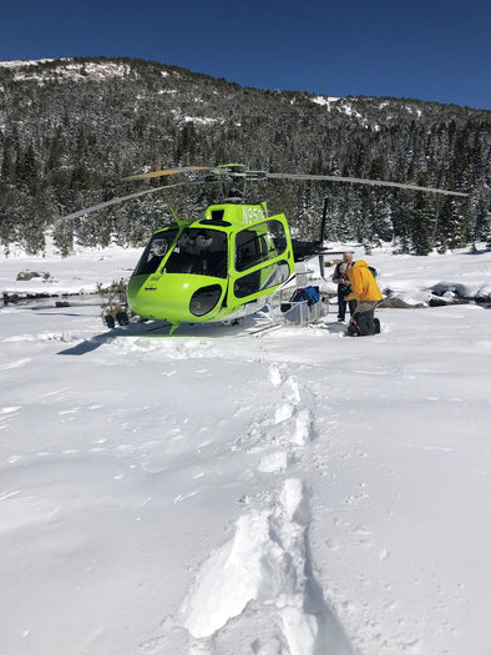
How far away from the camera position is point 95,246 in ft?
167

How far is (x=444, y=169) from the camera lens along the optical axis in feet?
251

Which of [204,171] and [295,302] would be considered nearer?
[204,171]

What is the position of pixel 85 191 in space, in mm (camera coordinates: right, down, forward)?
(-24843, -21134, 63716)

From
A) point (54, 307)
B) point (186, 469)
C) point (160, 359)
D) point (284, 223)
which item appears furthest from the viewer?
point (54, 307)

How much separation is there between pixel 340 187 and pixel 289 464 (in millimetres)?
72661

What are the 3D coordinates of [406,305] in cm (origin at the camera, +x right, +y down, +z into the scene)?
(611, -86, 1537)

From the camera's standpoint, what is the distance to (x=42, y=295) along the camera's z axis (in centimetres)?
2268

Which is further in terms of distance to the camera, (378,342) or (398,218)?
(398,218)

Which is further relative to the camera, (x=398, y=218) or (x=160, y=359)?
(x=398, y=218)

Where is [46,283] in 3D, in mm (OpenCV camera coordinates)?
(-12256, -2708, 25481)

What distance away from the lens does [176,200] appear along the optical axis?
190ft

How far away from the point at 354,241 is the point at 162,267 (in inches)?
2160

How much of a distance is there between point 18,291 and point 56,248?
28.4m

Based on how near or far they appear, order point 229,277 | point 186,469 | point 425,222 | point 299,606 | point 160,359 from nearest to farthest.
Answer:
point 299,606 → point 186,469 → point 160,359 → point 229,277 → point 425,222

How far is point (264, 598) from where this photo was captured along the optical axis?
1.90 meters

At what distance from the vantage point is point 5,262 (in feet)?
127

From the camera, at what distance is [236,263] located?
305 inches

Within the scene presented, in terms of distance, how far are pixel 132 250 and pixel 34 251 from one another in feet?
34.2

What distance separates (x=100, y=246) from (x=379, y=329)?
4821 centimetres

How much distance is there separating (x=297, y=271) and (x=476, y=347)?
5.05 metres

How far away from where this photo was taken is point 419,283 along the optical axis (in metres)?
21.7

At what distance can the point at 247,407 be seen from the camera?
13.7 ft
